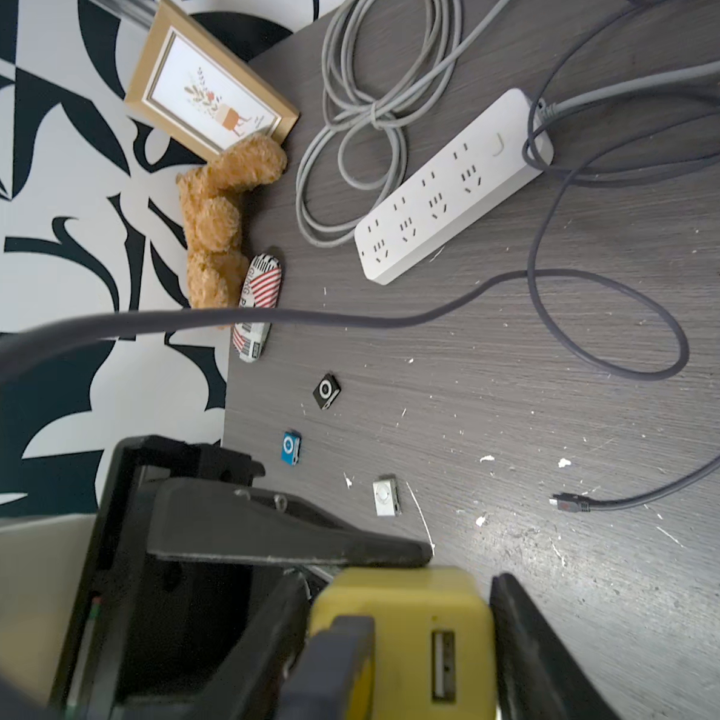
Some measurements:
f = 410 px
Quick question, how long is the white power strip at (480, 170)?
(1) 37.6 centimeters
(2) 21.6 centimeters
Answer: 2
